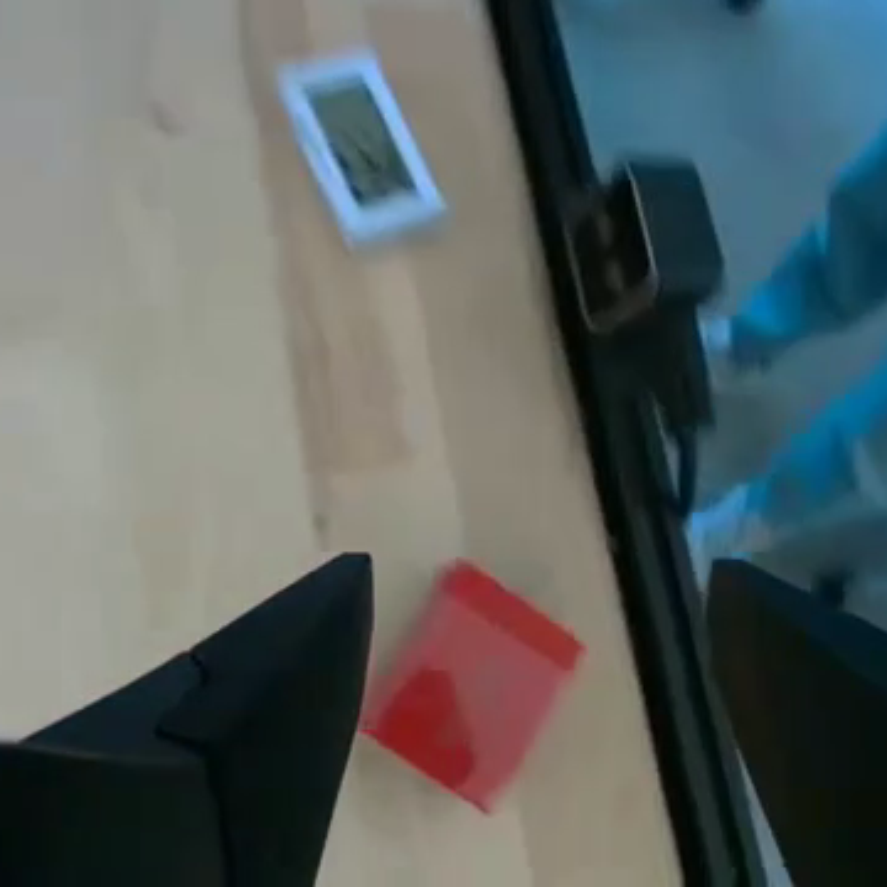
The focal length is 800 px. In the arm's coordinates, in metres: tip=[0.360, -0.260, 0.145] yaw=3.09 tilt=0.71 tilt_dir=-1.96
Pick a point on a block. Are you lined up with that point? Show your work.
Block: pixel (461, 686)
Where the gripper would land if it went straight down: (371, 655)
Error right in the image ≈ 0.021 m
Error up in the image ≈ -0.009 m
Image right, in the arm's axes = (cos(yaw), sin(yaw)) = (cos(3.09), sin(3.09)) = (-0.999, 0.052)
Image up, in the arm's axes = (-sin(yaw), cos(yaw)) = (-0.052, -0.999)
Move = error right × image right + error up × image up = 0.021 × (-0.999, 0.052) + (-0.009) × (-0.052, -0.999) = (-0.021, 0.010) m
Target = tip + move = (0.360, -0.260) + (-0.021, 0.010) = (0.339, -0.250) m
Length of the move = √((-0.021)² + 0.010²) = 0.023 m
Lined up (within 0.02 m)? 0.023 ≥ 0.02, so no
